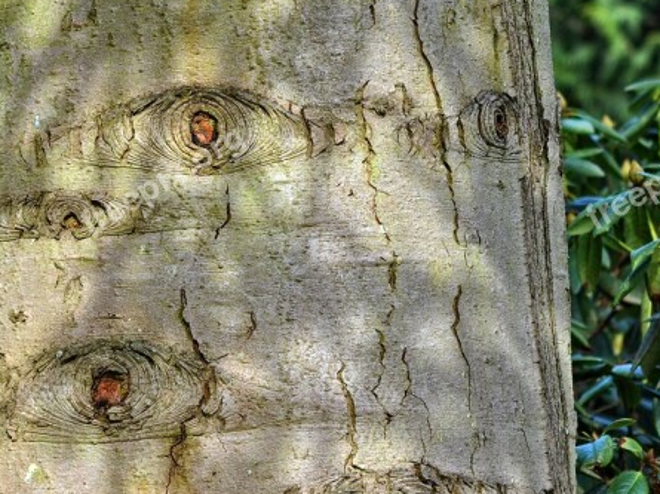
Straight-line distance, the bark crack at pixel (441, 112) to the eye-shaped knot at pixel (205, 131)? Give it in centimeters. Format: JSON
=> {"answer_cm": 18.2}
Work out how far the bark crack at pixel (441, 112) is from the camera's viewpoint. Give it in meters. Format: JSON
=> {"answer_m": 1.476}
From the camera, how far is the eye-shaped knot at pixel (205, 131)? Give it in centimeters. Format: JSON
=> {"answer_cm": 145.2}
